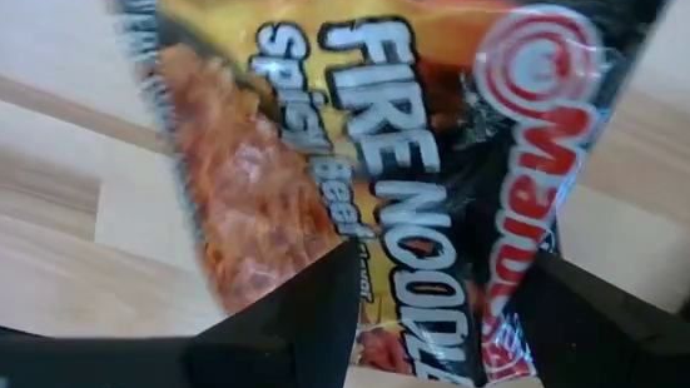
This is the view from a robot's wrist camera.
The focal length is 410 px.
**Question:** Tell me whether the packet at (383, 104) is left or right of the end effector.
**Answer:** Left!

